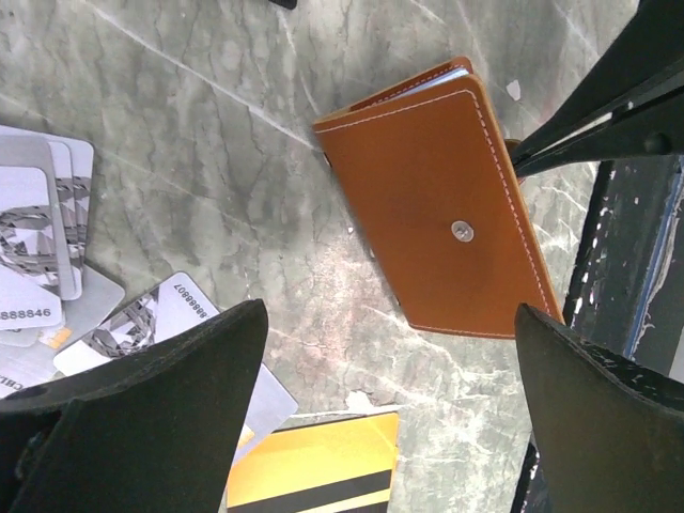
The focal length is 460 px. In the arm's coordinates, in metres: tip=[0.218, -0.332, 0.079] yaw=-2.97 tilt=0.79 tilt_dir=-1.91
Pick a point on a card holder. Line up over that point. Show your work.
Card holder: at (414, 146)
Where the gripper would land: (328, 268)
Gap right in the image ≈ 0.015 m
Gap up in the image ≈ 0.053 m
Image right, in the arm's axes = (cos(yaw), sin(yaw)) = (cos(-2.97), sin(-2.97)) = (-0.985, -0.171)
Image up, in the arm's axes = (-sin(yaw), cos(yaw)) = (0.171, -0.985)
Move = gap right × image right + gap up × image up = 0.015 × (-0.985, -0.171) + 0.053 × (0.171, -0.985) = (-0.006, -0.055) m
New position = tip + move = (0.218, -0.332) + (-0.006, -0.055) = (0.212, -0.387) m
Distance to move = √((-0.006)² + (-0.055)²) = 0.055 m
Already lined up (within 0.02 m)? 0.055 ≥ 0.02, so no
